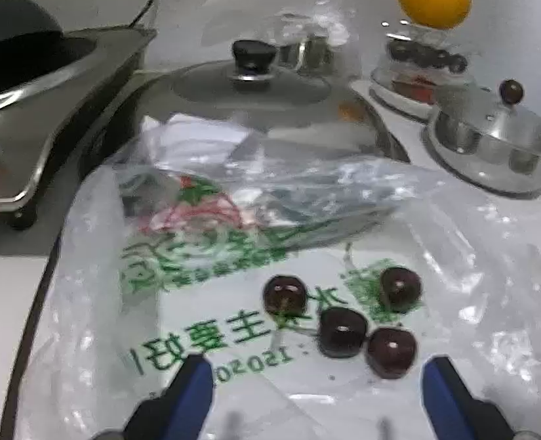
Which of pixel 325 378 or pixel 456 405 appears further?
pixel 325 378

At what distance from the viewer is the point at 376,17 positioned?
1.846 ft

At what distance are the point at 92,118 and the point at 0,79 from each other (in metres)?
0.110

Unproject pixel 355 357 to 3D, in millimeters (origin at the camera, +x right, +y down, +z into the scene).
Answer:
(47, 77, 212)

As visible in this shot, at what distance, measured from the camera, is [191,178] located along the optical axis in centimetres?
23.9

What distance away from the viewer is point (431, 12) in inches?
16.46

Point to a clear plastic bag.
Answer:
[252, 298]

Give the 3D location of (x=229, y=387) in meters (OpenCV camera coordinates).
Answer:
(-0.023, 0.085, 0.193)

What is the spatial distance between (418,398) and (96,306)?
0.167 metres

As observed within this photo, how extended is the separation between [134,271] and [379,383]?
0.511ft

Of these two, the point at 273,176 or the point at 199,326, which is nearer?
the point at 199,326

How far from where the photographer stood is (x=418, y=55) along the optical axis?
468 mm

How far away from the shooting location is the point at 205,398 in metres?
0.107

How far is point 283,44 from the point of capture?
0.485 meters

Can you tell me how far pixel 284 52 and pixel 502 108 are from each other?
0.935 feet

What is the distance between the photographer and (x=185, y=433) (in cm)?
8.8

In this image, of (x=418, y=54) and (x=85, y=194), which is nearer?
(x=85, y=194)

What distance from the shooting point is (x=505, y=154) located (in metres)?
0.335
